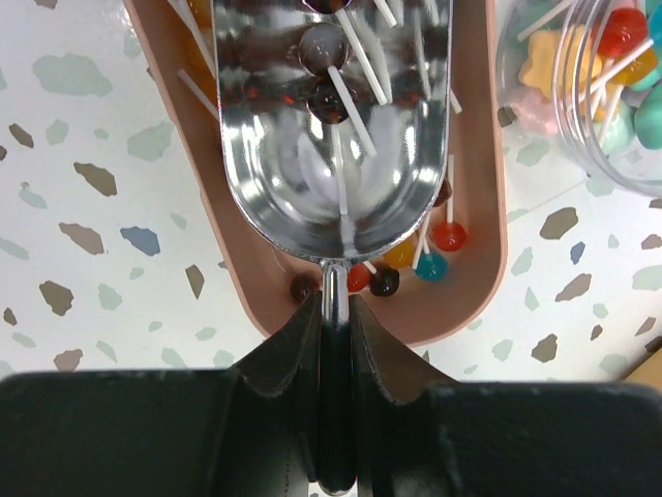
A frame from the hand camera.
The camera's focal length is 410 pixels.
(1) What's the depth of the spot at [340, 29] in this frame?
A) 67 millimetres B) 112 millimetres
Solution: B
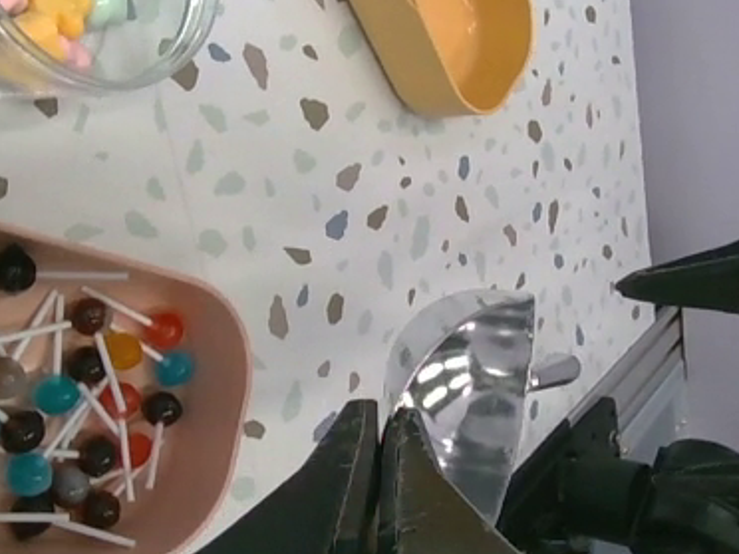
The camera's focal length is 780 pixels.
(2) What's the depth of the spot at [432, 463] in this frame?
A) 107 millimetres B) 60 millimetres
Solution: A
